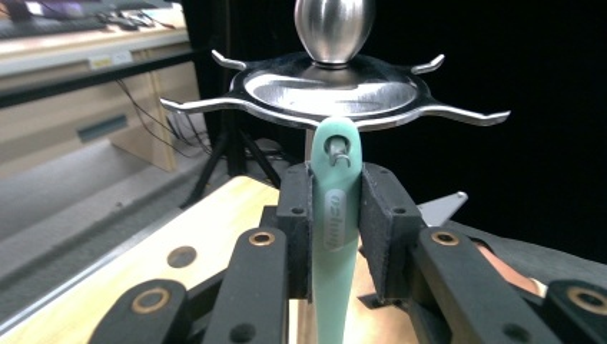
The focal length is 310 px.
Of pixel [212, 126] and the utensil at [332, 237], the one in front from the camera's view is the utensil at [332, 237].
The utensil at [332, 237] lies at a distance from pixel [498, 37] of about 119.3 centimetres.
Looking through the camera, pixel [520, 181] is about 121.1 centimetres away.
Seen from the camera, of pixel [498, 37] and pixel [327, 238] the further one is pixel [498, 37].
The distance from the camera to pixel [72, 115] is 127.4 centimetres.
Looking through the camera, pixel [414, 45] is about 114.4 centimetres away.
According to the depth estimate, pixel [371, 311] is 46.7 centimetres from the camera.
